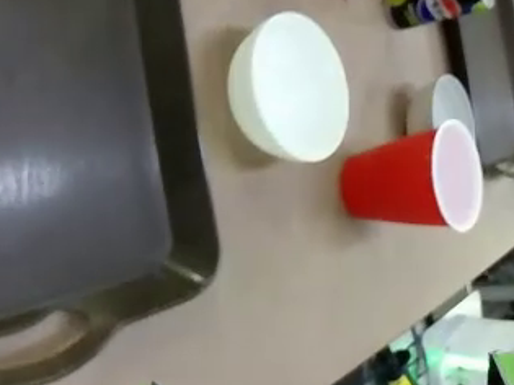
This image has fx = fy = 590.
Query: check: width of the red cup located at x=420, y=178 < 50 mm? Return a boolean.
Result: False
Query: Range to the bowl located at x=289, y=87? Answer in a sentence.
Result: It's 442 mm away.
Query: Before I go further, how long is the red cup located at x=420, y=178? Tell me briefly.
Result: Roughly 126 mm.
